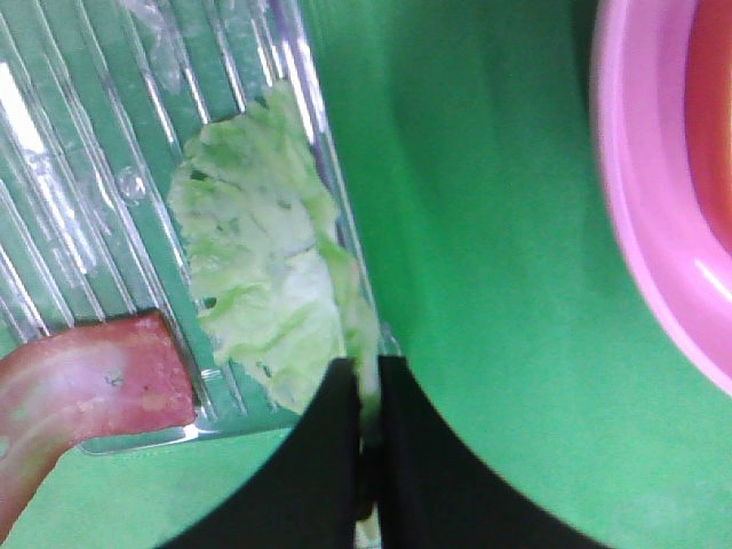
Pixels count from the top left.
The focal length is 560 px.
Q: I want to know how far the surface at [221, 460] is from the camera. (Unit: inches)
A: 8.1 inches
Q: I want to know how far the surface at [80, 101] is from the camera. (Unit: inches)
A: 6.0 inches
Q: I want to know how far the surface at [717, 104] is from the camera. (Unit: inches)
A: 4.9 inches
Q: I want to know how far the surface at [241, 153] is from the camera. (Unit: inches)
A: 6.1 inches
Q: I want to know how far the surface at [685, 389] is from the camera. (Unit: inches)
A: 7.1 inches
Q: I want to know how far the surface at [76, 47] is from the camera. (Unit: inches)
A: 5.8 inches
